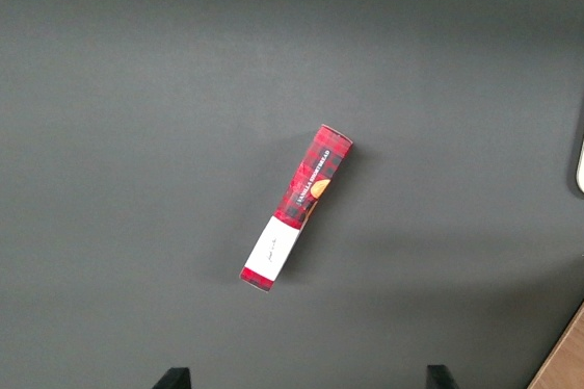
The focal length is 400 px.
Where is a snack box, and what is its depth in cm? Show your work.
Pixel: (297, 207)
Endpoints: (254, 285), (338, 132)
Apparent size = sqrt((338 - 254)^2 + (285 - 132)^2) = 175 px
Physical size: about 21.0 cm
Distance = focal length * physical size / apparent size = 400 * 21.0 / 175 = 48.0 cm
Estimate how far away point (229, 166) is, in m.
0.538
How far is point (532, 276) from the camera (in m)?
0.580
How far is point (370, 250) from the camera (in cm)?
56.9
